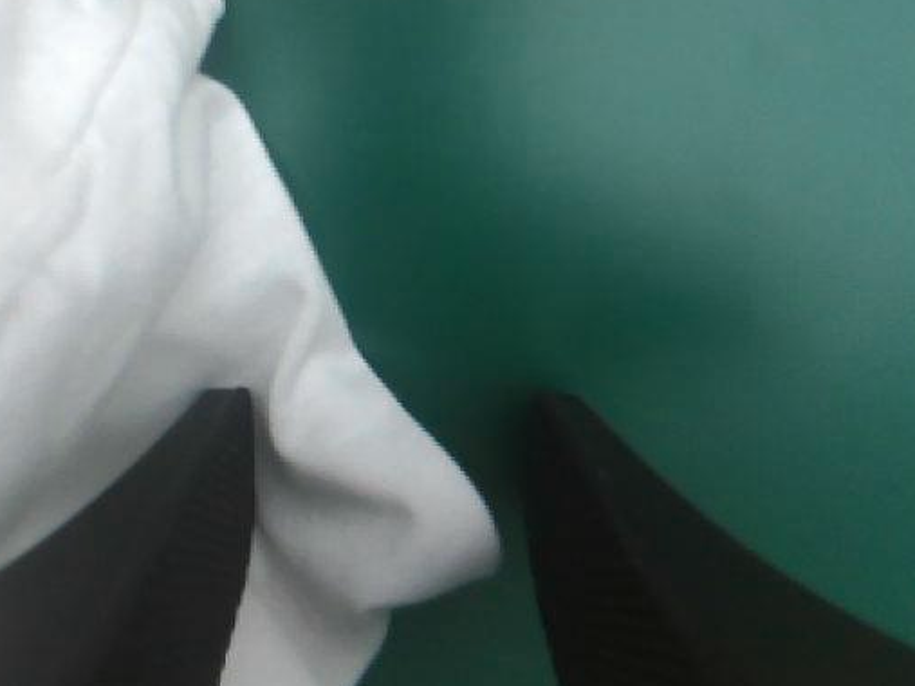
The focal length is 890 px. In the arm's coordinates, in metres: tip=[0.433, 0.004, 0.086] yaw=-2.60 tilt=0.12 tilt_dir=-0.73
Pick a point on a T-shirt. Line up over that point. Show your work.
T-shirt: pixel (383, 499)
Spot straight below the gripper: (390, 454)
Gap right in the image ≈ 0.000 m
Gap up in the image ≈ -0.006 m
Image right, in the arm's axes = (cos(yaw), sin(yaw)) = (cos(-2.60), sin(-2.60)) = (-0.857, -0.516)
Image up, in the arm's axes = (-sin(yaw), cos(yaw)) = (0.516, -0.857)
Move = gap right × image right + gap up × image up = 0.000 × (-0.857, -0.516) + (-0.006) × (0.516, -0.857) = (-0.003, 0.005) m
New position = tip + move = (0.433, 0.004) + (-0.003, 0.005) = (0.430, 0.009) m
Distance to move = √((-0.003)² + 0.005²) = 0.006 m
Already lined up (within 0.02 m)? 0.006 < 0.02, so yes
